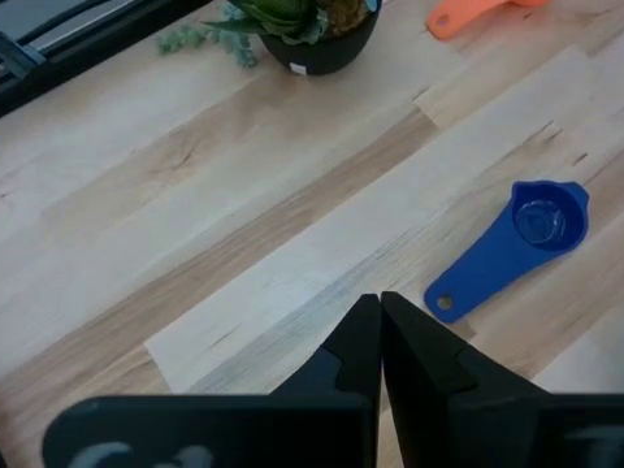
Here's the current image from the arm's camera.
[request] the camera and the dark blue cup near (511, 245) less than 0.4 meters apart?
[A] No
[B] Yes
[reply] [B] Yes
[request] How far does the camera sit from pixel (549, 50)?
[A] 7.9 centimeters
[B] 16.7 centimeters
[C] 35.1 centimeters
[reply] [C] 35.1 centimeters
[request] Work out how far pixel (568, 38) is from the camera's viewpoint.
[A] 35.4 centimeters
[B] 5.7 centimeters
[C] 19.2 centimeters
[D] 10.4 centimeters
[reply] [A] 35.4 centimeters
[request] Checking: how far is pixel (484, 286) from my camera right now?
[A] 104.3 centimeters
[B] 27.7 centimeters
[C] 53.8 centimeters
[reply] [B] 27.7 centimeters
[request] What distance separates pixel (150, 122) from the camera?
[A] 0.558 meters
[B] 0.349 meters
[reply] [B] 0.349 meters
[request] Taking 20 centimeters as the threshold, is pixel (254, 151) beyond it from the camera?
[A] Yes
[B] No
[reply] [A] Yes
